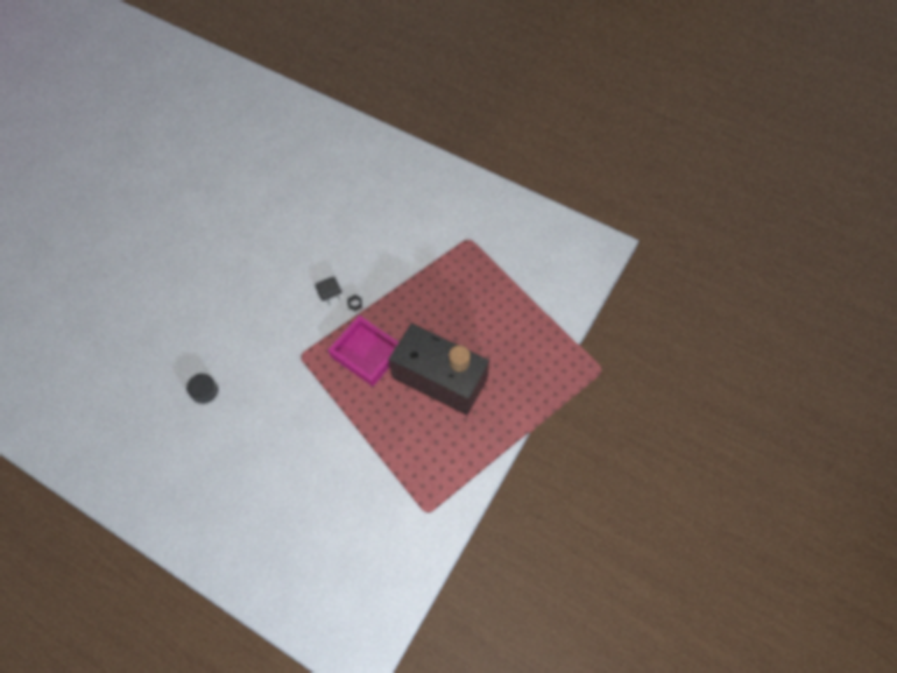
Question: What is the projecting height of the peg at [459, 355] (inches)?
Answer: 1.1 in

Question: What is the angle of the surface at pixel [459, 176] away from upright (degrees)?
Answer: 90°

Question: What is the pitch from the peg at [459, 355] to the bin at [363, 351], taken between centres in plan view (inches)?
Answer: 6.4 in

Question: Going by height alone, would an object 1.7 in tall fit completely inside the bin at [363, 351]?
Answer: No

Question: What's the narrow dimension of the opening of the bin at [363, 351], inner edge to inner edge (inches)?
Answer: 2.7 in

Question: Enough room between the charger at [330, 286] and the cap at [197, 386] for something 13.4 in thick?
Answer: No

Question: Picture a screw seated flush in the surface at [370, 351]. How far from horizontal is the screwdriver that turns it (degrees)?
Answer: 90°

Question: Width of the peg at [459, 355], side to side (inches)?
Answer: 1.2 in

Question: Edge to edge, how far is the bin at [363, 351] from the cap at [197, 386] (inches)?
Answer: 7.4 in

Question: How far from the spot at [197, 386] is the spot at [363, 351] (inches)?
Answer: 10.8 in

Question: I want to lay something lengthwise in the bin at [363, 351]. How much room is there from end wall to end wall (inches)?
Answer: 3.1 in

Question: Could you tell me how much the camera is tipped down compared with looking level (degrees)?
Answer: 63°

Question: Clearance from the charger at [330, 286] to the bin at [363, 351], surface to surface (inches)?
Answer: 2.1 in

